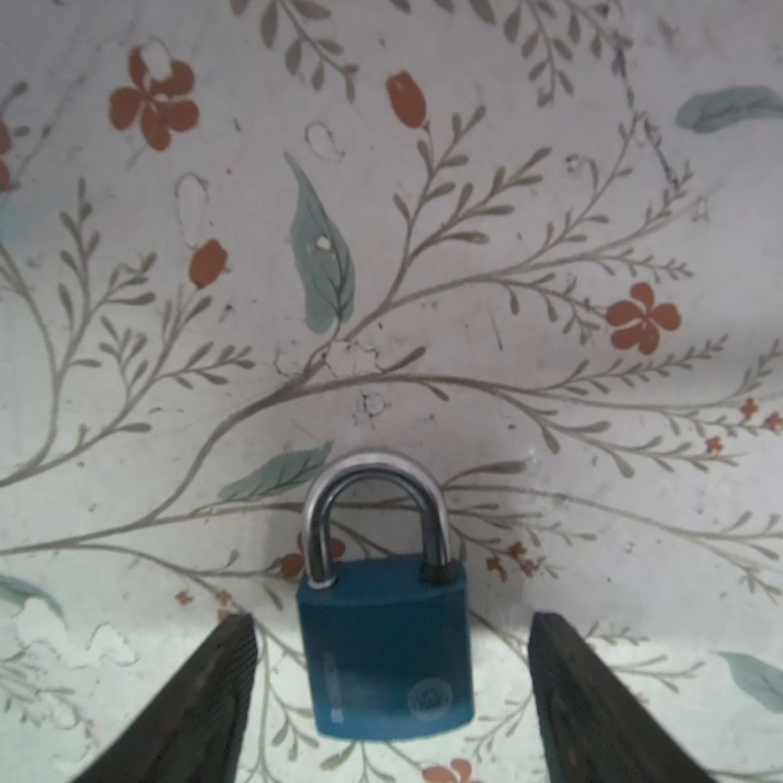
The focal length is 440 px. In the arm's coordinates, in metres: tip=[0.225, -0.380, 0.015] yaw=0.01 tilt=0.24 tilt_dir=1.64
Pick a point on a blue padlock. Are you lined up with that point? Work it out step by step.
Blue padlock: at (385, 652)
Spot straight below the gripper: (388, 640)
Offset right in the image: about 0.000 m
Offset up in the image: about -0.002 m
Image right, in the arm's axes = (cos(yaw), sin(yaw)) = (cos(0.01), sin(0.01)) = (1.000, 0.010)
Image up, in the arm's axes = (-sin(yaw), cos(yaw)) = (-0.010, 1.000)
Move = offset right * image right + offset up * image up = 0.000 * (1.000, 0.010) + (-0.002) * (-0.010, 1.000) = (0.000, -0.002) m
Goal = tip + move = (0.225, -0.380) + (0.000, -0.002) = (0.225, -0.382) m
Length of the move = sqrt(0.000^2 + (-0.002)^2) = 0.002 m
Lined up (within 0.02 m)? 0.002 < 0.02, so yes
